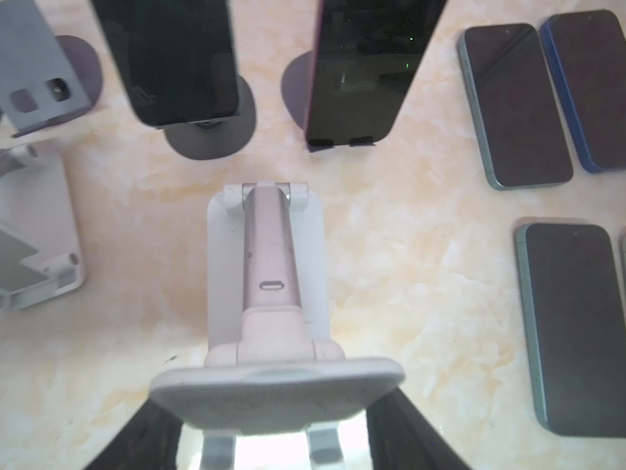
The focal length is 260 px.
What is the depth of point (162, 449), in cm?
7.5
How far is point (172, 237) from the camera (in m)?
0.21
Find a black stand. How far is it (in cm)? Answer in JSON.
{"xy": [212, 139], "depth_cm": 22.6}
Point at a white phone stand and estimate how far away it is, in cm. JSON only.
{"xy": [1, 239], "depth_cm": 14.3}
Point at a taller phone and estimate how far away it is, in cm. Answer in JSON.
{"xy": [168, 38], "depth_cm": 14.6}
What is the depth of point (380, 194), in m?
0.22
